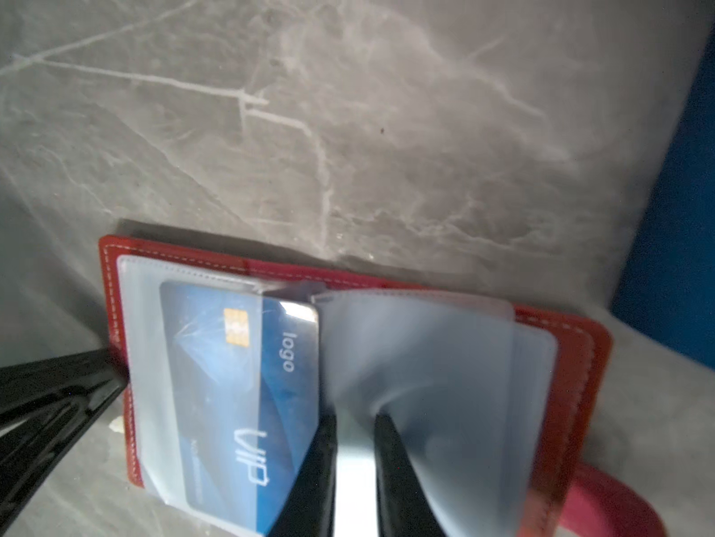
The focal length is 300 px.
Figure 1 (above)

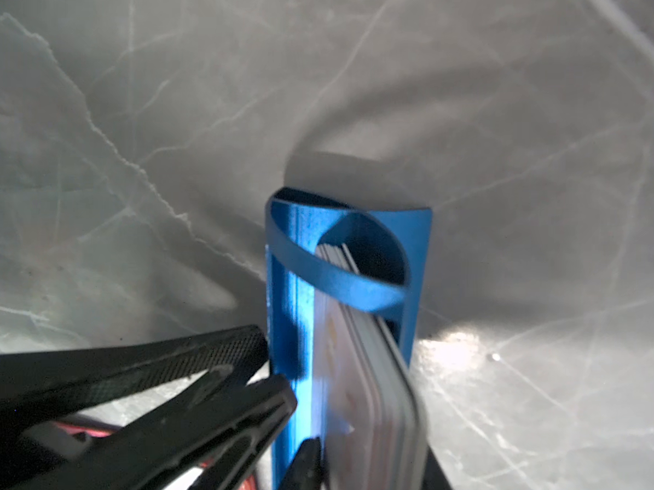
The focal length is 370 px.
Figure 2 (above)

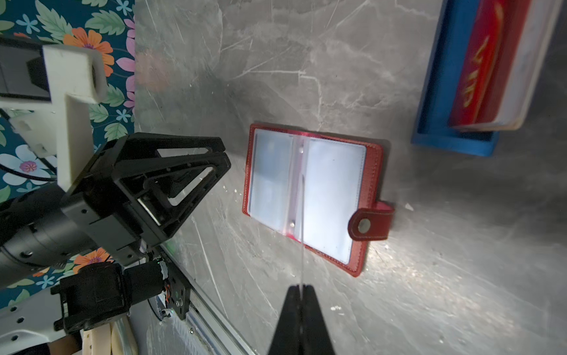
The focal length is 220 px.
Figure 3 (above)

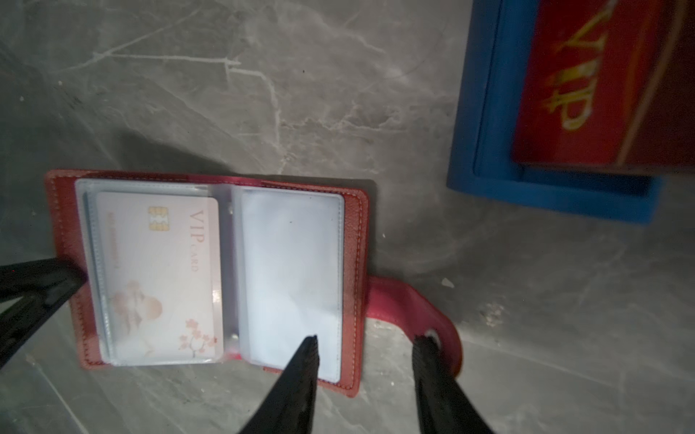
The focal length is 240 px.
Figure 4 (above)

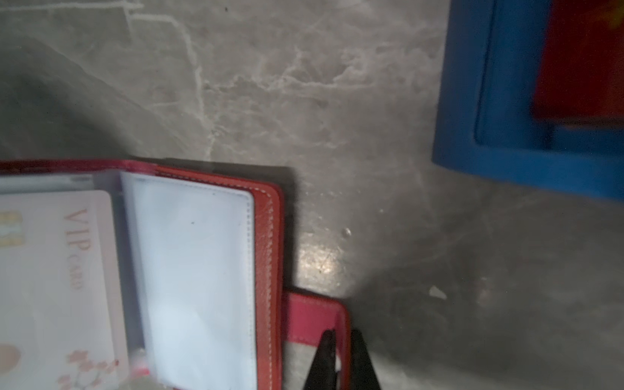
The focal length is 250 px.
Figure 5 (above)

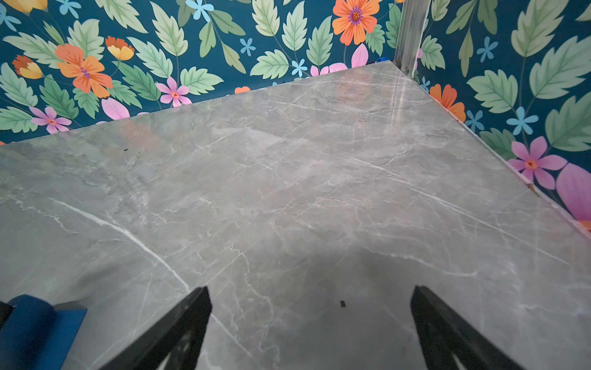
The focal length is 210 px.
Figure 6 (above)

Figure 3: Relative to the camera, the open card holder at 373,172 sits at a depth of 16.6cm.
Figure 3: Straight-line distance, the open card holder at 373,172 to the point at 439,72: 7.3cm.
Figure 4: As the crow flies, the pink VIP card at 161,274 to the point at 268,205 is 6.3cm.
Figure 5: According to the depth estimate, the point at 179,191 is 10.5cm from the camera.
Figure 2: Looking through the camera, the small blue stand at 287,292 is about 10.4cm away.
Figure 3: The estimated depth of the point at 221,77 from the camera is 30.7cm.
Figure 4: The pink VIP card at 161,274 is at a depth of 12.0cm.
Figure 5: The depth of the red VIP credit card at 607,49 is 4.0cm.
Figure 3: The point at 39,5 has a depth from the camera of 49.5cm.
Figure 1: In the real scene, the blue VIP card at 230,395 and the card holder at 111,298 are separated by 5.7cm, point to point.
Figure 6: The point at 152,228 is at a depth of 22.0cm.
